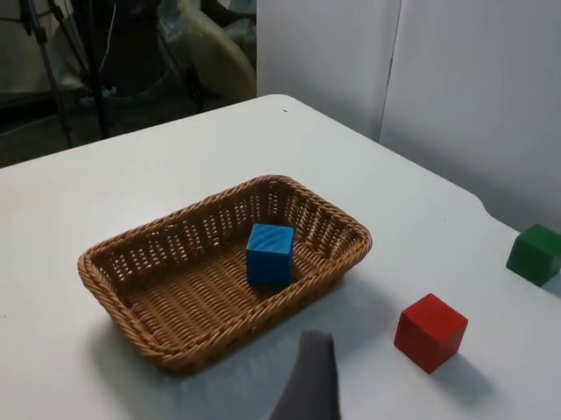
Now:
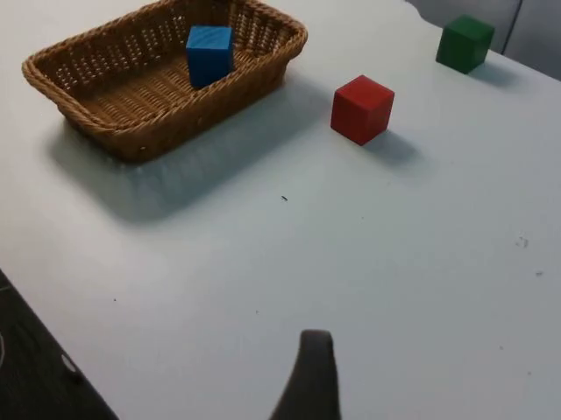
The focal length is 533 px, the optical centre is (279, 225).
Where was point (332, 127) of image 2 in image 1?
[396, 345]
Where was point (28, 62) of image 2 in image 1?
[85, 257]
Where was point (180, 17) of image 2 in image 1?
[241, 206]
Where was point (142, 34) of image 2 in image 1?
[203, 223]
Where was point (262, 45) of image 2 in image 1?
[323, 241]
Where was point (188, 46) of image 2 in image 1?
[248, 248]
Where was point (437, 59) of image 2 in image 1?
[508, 266]
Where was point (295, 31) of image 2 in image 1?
[359, 236]
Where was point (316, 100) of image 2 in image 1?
[379, 306]
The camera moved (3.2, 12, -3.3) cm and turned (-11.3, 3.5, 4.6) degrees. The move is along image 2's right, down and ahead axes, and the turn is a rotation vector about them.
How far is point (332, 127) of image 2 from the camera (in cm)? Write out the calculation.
In image 1: (396, 345)
Lens distortion: small
Without the rotation = (396, 345) rotated by (11.3, -3.5, -4.6) degrees = (365, 229)
Parallax in y = 229 - 127 = 102 px
Pixels from centre = 229 - 225 = 4 px
Depth = (focal length × move down - pixels from centre × move ahead) / parallax = (533 × 12 - 4 × (-3.3)) / 102 = (6396 - (-13.2)) / 102 = 6409.2 / 102 = 62.8 cm
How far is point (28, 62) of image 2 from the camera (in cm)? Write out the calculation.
In image 1: (85, 257)
Lens distortion: small
Without the rotation = (85, 257) rotated by (11.3, -3.5, -4.6) degrees = (45, 168)
Parallax in y = 168 - 62 = 106 px
Pixels from centre = 168 - 225 = -57 px
Depth = (focal length × move down - pixels from centre × move ahead) / parallax = (533 × 12 - (-57) × (-3.3)) / 106 = (6396 - 188.1) / 106 = 6207.9 / 106 = 58.6 cm
